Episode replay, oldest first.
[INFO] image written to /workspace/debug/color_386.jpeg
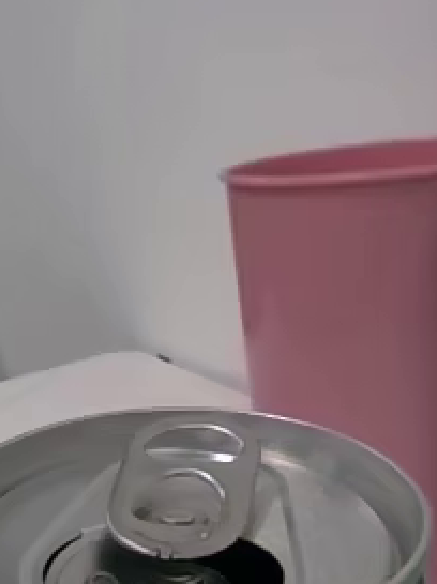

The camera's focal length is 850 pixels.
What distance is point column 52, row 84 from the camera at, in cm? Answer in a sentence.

Point column 52, row 84 sits 99.6 centimeters from the camera.

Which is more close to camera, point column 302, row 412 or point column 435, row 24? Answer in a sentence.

For point column 302, row 412 versus point column 435, row 24, closer to the camera is point column 302, row 412.

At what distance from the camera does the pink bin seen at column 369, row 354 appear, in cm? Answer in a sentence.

The pink bin seen at column 369, row 354 lies at roughly 37.6 centimeters from the camera.

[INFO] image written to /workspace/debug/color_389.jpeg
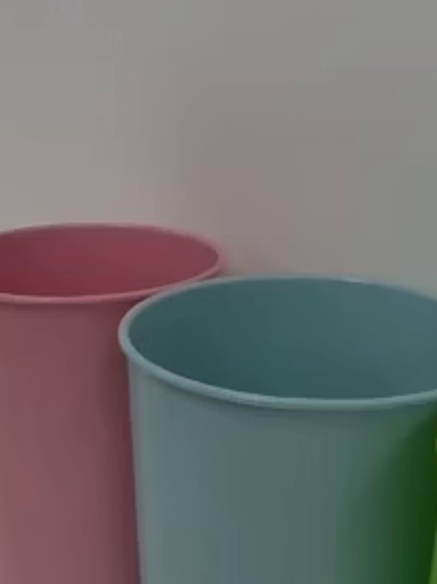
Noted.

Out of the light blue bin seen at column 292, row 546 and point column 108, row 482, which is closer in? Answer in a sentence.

When the light blue bin seen at column 292, row 546 and point column 108, row 482 are compared by distance to the camera, the closer is the light blue bin seen at column 292, row 546.

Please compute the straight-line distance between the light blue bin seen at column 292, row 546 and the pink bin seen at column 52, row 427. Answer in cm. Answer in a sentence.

distance from the light blue bin seen at column 292, row 546 to the pink bin seen at column 52, row 427 is roughly 16.2 centimeters

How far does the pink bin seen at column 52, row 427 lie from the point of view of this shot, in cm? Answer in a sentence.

The pink bin seen at column 52, row 427 sits 42.7 centimeters from the camera.

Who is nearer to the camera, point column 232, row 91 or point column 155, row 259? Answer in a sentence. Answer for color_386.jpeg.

In the depth comparison of point column 232, row 91 and point column 155, row 259, the closer one is point column 232, row 91.

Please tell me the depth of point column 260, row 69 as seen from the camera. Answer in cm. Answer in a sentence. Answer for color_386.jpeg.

The estimated depth of point column 260, row 69 from the camera is 66.1 centimeters.

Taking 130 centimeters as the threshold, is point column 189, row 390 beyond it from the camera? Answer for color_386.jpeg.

No.

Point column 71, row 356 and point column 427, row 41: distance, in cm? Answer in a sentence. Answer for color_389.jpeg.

The real-world distance between point column 71, row 356 and point column 427, row 41 is approximately 22.0 centimeters.

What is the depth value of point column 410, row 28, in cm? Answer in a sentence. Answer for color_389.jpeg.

The depth at point column 410, row 28 is 41.8 centimeters.

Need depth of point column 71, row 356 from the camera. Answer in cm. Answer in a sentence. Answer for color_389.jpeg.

The image puts point column 71, row 356 at a depth of 41.3 centimeters.

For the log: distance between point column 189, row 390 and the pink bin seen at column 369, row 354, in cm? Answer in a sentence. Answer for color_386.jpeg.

The distance separating point column 189, row 390 and the pink bin seen at column 369, row 354 is roughly 43.5 centimeters.

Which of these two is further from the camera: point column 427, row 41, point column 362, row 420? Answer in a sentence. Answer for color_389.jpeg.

When point column 427, row 41 and point column 362, row 420 are compared by camera distance, the farther is point column 427, row 41.

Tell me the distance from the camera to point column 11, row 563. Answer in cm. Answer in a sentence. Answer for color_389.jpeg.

The range from the camera to point column 11, row 563 is 47.4 centimeters.

